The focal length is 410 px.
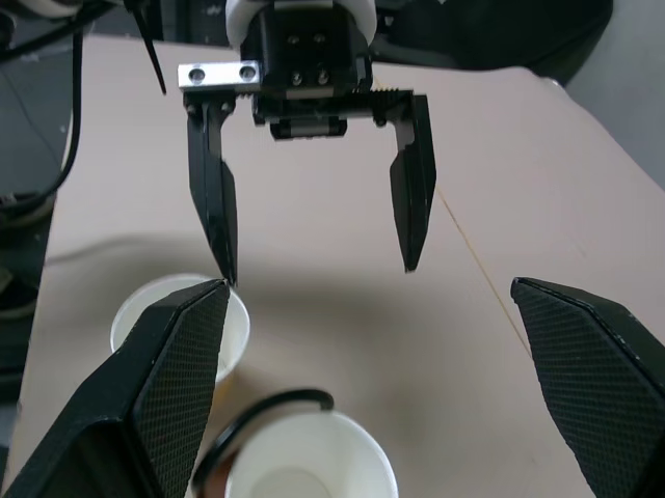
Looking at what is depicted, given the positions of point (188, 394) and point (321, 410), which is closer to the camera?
point (188, 394)

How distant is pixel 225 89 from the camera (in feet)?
0.522

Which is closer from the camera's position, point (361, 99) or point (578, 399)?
point (578, 399)

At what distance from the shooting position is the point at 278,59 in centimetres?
15.5

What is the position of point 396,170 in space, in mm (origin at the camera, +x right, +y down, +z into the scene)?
(32, -36, 191)

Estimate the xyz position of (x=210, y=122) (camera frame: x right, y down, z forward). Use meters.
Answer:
(-0.047, -0.050, 0.164)

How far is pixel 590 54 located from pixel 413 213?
104.0cm

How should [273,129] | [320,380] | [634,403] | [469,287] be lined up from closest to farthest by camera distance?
[634,403] < [273,129] < [320,380] < [469,287]

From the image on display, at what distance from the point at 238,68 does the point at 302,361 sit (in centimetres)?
22.9

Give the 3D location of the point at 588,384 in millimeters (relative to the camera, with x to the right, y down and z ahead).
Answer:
(47, 25, 74)

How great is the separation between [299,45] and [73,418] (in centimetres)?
14.4

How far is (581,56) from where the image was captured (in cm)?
95.4

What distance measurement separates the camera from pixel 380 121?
7.43 inches

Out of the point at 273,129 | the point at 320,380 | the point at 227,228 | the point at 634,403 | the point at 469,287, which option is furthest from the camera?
the point at 469,287

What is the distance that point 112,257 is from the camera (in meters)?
0.346

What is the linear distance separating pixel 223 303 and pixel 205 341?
0.053ft

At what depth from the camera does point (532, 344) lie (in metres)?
0.095

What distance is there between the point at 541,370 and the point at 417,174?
10.2cm

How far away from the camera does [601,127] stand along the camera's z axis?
2.282ft

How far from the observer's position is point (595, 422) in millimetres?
72

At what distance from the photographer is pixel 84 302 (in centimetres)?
31.8

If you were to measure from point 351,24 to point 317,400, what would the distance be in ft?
0.573

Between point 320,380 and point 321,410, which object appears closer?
point 321,410
